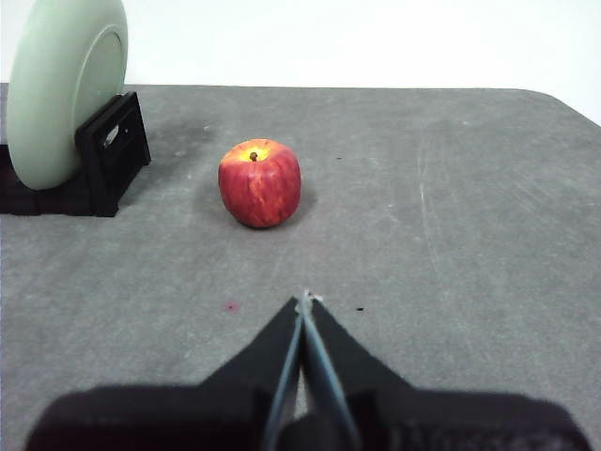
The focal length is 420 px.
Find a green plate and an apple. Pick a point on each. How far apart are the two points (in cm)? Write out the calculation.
Green plate: pixel (61, 89), depth: about 31.0 cm
Apple: pixel (260, 183), depth: about 33.4 cm
Difference across the image: about 15.7 cm
Depth difference = 33.4 - 31.0 = 2.4 cm
Total distance = sqrt(difference across the image^2 + depth difference^2) = sqrt(15.7^2 + 2.4^2) = 15.9 cm
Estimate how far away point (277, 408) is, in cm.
8.0
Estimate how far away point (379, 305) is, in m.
0.295
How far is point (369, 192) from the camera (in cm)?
42.9
